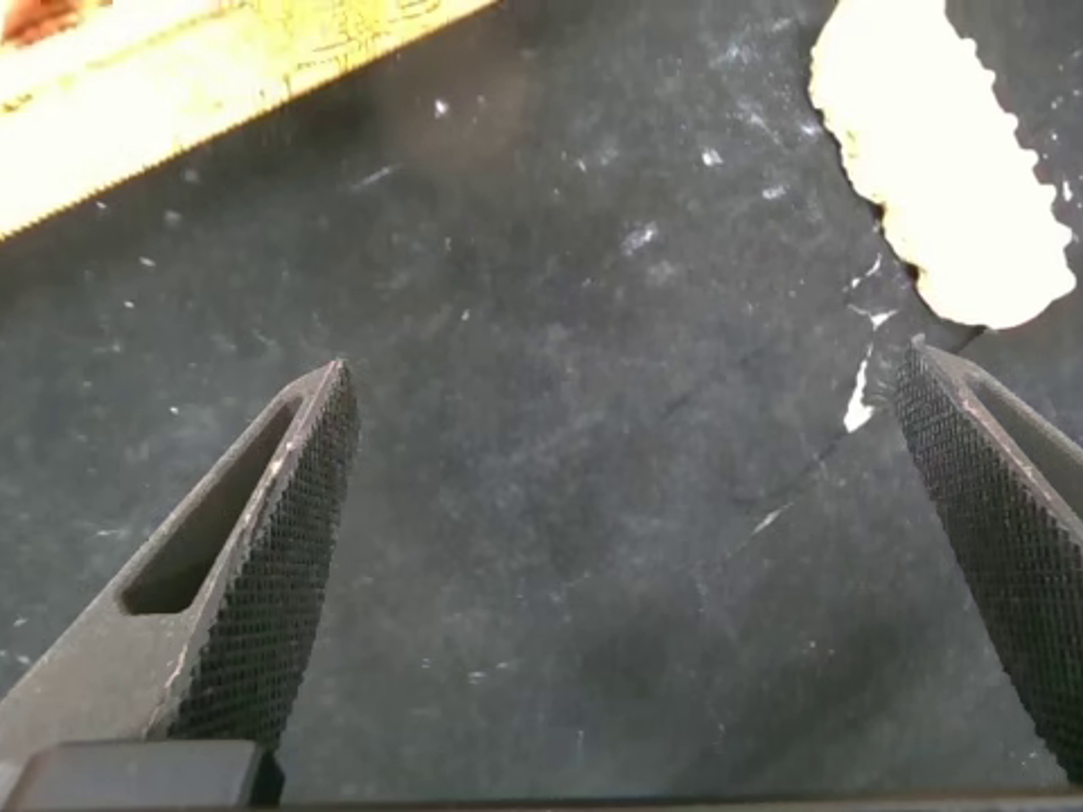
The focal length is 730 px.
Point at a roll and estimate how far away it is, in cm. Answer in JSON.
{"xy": [944, 170], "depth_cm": 29.2}
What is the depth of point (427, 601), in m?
0.253
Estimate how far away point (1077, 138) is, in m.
0.330
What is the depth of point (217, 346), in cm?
24.8
